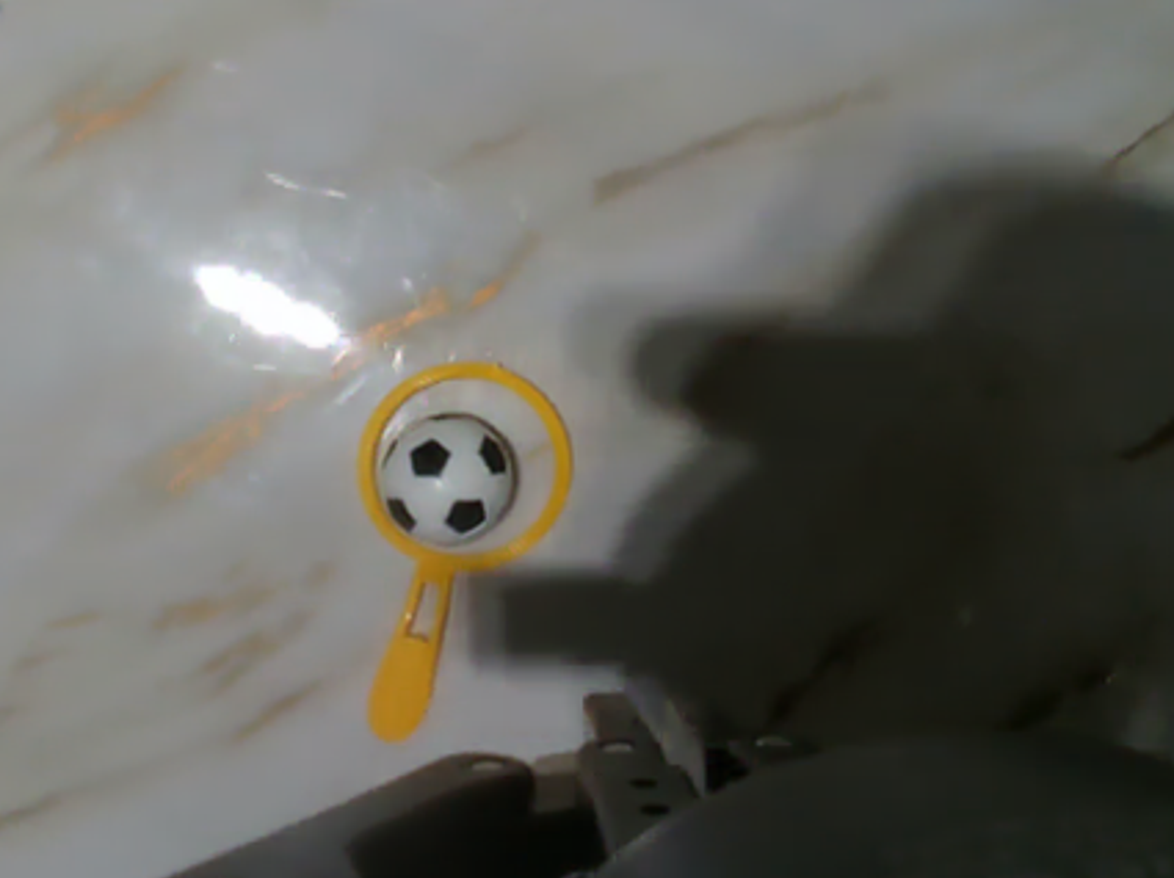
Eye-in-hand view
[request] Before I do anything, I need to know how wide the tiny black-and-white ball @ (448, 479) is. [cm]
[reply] 3.6
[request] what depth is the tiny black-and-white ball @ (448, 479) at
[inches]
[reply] 12.6
